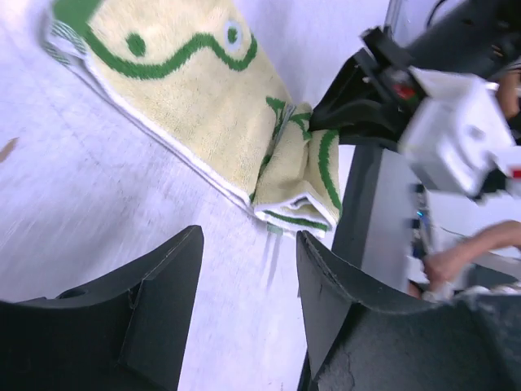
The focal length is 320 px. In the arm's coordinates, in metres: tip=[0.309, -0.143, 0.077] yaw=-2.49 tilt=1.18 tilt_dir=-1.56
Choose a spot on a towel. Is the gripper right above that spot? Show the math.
Towel: pixel (181, 65)
Where the gripper would land: (152, 224)
Gap right in the picture ≈ 0.022 m
Gap up in the picture ≈ 0.099 m
Picture right, in the arm's axes = (cos(yaw), sin(yaw)) = (cos(-2.49), sin(-2.49)) = (-0.795, -0.606)
Picture up, in the arm's axes = (-sin(yaw), cos(yaw)) = (0.606, -0.795)
Move = gap right * picture right + gap up * picture up = 0.022 * (-0.795, -0.606) + 0.099 * (0.606, -0.795) = (0.043, -0.092) m
Goal = tip + move = (0.309, -0.143) + (0.043, -0.092) = (0.352, -0.235) m
Distance to move = sqrt(0.043^2 + (-0.092)^2) = 0.102 m
Lined up (within 0.02 m)? 0.102 >= 0.02, so no
